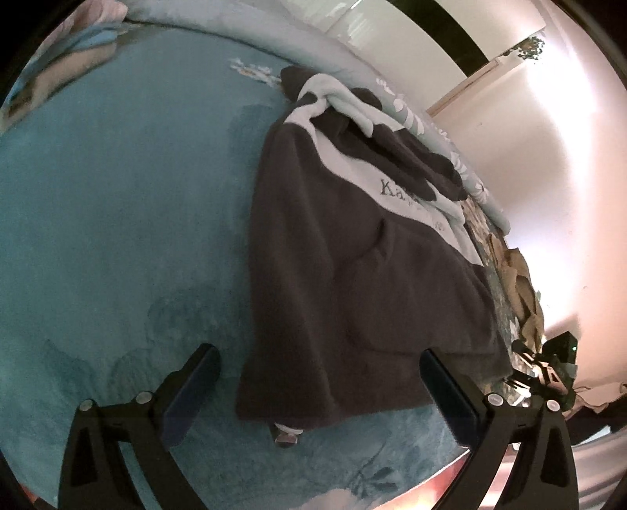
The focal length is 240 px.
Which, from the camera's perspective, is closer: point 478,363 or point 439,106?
point 478,363

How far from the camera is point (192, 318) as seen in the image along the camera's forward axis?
10.8 centimetres

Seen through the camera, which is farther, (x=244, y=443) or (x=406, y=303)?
(x=406, y=303)

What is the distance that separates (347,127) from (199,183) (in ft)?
0.621

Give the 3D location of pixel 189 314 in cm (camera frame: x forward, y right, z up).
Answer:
(10.8, -6.4, -1.9)

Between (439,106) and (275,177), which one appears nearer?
(275,177)

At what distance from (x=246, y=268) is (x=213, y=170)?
0.267 ft

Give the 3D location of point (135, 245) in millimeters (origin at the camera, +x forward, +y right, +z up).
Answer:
(102, -97, 16)

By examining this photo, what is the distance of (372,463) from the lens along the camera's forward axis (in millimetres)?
127

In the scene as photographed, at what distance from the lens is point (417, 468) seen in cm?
14.5

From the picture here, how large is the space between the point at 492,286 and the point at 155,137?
613mm

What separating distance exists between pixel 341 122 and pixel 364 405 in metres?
0.268

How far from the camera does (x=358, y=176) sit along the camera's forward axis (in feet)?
0.755

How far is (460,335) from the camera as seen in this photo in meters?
0.213

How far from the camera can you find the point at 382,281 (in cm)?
17.4

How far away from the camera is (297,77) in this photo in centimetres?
24.5

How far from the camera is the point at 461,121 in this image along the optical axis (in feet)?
7.753
